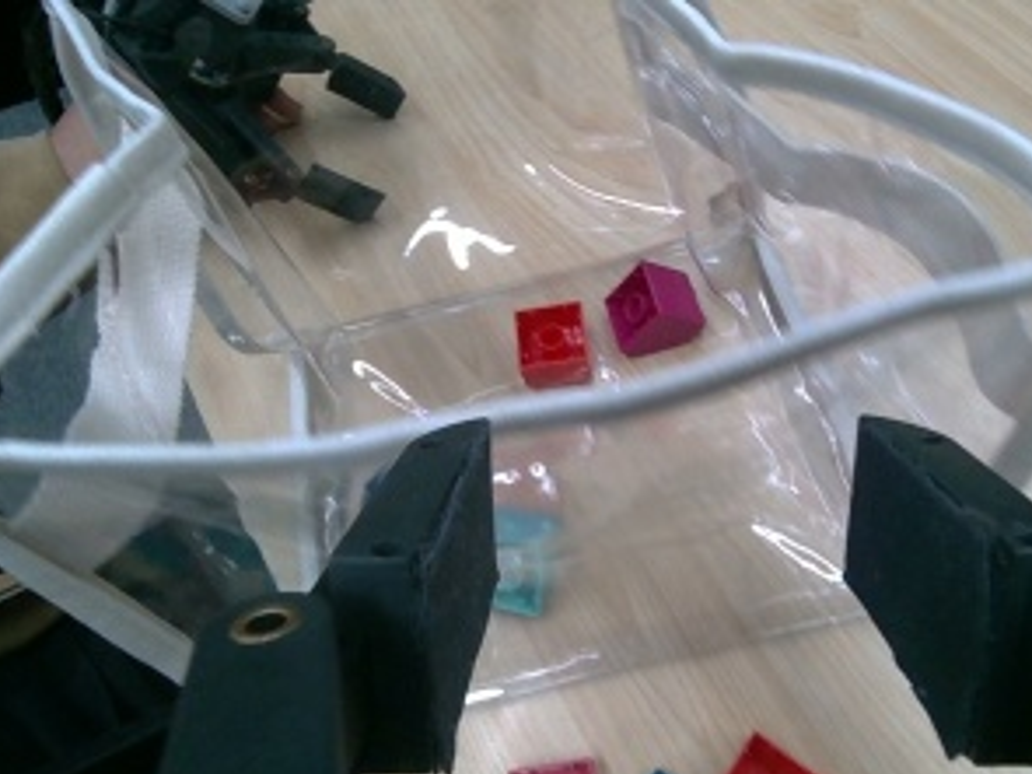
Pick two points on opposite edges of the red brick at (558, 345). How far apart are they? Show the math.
True size ≈ 3.2 cm
Edge pixels: (516, 352), (585, 341)
Apparent size = √((585 - 516)² + (352 - 341)²) = 70 px
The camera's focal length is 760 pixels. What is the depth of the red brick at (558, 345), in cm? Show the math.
Distance = focal length × true size / apparent size = 760 × 3.2 / 70 = 34.7 cm
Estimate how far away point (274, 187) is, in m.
0.377
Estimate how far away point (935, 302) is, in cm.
12.8
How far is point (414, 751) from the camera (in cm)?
7.2
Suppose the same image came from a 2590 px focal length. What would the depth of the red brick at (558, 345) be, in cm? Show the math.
Distance = focal length × true size / apparent size = 2590 × 3.2 / 70 = 118.4 cm
